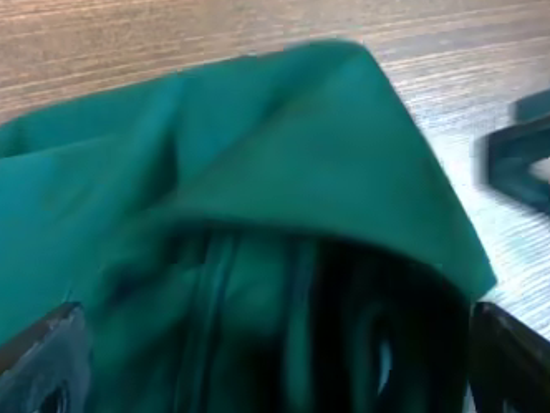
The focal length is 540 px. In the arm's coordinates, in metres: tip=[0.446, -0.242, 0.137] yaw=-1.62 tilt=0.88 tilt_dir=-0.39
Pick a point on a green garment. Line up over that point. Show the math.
Green garment: at (219, 201)
Going straight down, the gripper lands at: (155, 333)
Error right in the picture ~ 0.020 m
Error up in the picture ~ 0.053 m
Picture right, in the arm's axes = (cos(yaw), sin(yaw)) = (cos(-1.62), sin(-1.62)) = (-0.049, -0.999)
Picture up, in the arm's axes = (-sin(yaw), cos(yaw)) = (0.999, -0.049)
Move = error right * picture right + error up * picture up = 0.020 * (-0.049, -0.999) + 0.053 * (0.999, -0.049) = (0.052, -0.023) m
New position = tip + move = (0.446, -0.242) + (0.052, -0.023) = (0.498, -0.265) m
Length of the move = sqrt(0.052**2 + (-0.023)**2) = 0.057 m
Lined up already (within 0.02 m)? 0.057 >= 0.02, so no
